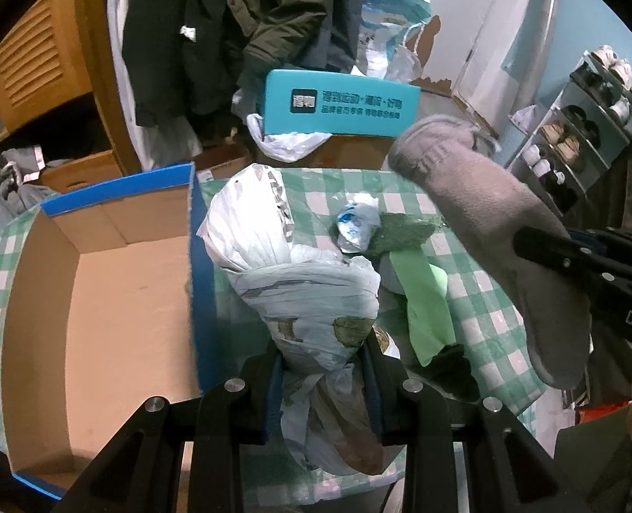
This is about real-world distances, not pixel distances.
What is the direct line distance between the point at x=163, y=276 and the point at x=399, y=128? 56.9cm.
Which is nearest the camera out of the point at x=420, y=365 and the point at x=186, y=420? The point at x=186, y=420.
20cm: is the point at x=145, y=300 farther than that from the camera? Yes.
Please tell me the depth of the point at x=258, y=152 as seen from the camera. 65.4cm.
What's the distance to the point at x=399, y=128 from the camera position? 56.4cm.
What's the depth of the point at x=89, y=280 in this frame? 27.0cm.
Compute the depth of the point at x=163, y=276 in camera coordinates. 29.1cm.
